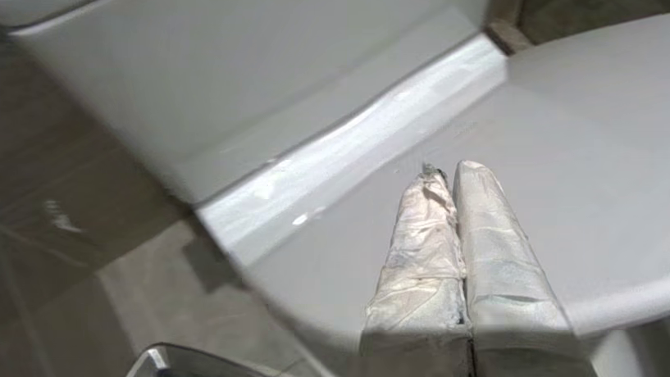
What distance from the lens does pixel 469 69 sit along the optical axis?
0.620 meters

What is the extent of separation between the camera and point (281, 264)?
1.841ft

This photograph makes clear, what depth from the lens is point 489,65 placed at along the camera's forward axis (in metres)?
0.620

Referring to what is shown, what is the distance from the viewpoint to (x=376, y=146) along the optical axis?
617mm

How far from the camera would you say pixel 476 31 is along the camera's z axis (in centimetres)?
60.9

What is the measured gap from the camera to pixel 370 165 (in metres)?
0.614

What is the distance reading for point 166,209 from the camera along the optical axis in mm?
1090

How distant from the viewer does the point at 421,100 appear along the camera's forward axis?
2.039 ft

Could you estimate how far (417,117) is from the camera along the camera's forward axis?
2.034 feet
